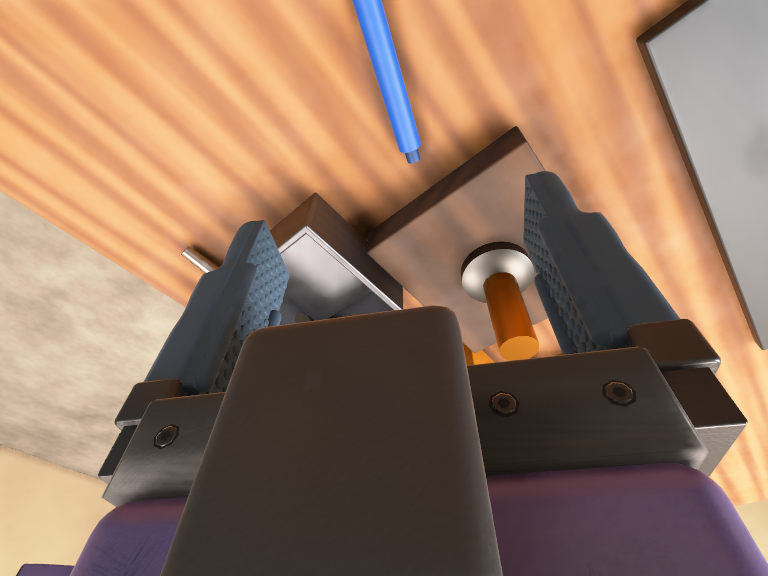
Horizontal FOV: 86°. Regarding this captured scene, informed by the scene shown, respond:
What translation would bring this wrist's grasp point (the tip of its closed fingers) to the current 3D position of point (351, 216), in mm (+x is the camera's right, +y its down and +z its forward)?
(-31, -36, 180)

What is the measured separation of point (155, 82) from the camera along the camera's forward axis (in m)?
0.272

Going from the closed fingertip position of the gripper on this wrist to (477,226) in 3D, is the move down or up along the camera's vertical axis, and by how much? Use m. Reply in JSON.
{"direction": "up", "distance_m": 0.024}

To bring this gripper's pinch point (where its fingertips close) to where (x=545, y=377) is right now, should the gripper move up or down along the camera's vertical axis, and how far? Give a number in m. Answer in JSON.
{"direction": "down", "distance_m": 0.038}

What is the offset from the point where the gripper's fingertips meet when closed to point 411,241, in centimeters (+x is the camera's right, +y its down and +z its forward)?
(1.7, -1.3, 15.9)

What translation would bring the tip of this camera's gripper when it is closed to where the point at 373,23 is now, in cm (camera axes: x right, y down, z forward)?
(-1.1, -12.9, 7.8)

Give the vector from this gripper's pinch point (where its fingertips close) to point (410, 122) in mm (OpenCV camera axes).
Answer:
(13, -88, 116)

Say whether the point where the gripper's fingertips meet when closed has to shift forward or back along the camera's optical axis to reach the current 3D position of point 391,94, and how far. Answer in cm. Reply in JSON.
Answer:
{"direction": "forward", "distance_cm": 10.3}

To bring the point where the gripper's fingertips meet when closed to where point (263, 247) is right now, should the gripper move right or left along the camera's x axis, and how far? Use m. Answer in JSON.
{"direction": "left", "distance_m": 0.049}

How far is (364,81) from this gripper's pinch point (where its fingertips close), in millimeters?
161

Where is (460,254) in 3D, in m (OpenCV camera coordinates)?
(0.060, -0.026, 0.323)

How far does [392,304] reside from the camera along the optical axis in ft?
1.091

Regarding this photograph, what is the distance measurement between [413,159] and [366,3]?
9.7 cm

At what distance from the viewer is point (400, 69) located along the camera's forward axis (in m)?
0.257

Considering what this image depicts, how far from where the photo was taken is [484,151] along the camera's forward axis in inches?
11.51

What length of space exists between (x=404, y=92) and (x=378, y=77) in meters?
0.019

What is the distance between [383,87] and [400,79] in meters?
0.012

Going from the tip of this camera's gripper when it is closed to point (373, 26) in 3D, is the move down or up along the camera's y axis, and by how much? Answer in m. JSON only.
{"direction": "up", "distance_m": 0.128}

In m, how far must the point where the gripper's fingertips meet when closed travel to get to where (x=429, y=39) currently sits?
0.164

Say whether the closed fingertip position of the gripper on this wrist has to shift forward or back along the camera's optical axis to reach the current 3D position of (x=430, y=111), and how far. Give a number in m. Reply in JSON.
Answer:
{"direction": "forward", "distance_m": 0.124}
